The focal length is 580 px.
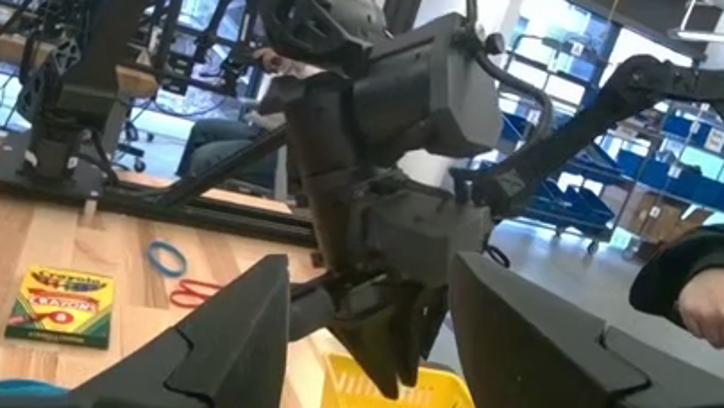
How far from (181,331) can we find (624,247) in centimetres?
533.8

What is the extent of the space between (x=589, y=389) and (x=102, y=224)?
0.654 metres

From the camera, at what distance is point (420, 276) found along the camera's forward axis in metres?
0.339

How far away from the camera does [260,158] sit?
72.5 centimetres

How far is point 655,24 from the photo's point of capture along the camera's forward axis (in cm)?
436.9

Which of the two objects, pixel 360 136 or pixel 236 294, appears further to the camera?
pixel 360 136

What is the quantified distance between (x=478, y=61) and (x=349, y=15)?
8.5 centimetres

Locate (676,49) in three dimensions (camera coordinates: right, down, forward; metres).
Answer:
(2.366, -1.170, 4.453)

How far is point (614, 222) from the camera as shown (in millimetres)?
4782

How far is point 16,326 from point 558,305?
1.387 ft

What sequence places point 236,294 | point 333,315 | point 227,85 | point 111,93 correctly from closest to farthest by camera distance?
1. point 236,294
2. point 333,315
3. point 111,93
4. point 227,85

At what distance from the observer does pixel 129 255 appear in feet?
1.924

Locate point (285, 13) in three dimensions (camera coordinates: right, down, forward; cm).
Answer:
(-4.8, -11.8, 35.1)

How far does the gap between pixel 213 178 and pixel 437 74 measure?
485mm

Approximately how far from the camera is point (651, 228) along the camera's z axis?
4768mm

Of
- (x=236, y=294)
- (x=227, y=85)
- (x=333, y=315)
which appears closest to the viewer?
(x=236, y=294)

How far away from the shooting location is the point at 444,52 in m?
0.300

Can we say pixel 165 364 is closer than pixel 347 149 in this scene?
Yes

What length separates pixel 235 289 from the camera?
8.7cm

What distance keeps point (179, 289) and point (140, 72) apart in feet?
5.144

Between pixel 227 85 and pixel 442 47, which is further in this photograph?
pixel 227 85

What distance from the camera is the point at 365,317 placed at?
34.9 cm

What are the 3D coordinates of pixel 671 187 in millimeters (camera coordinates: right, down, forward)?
(2428, -139, 4706)
